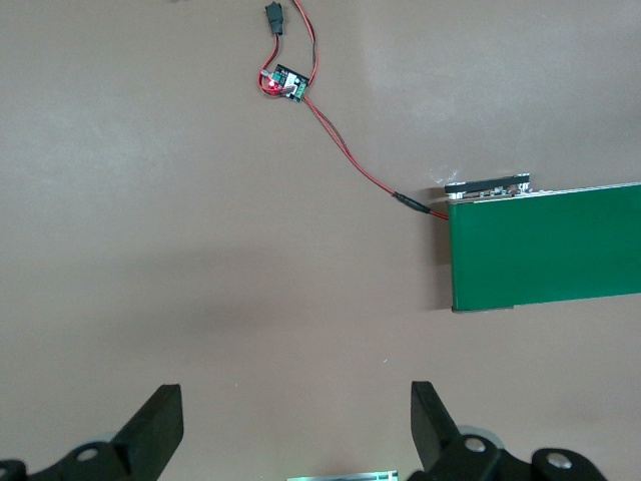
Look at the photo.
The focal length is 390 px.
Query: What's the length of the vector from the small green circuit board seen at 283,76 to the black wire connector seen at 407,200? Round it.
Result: ~25 cm.
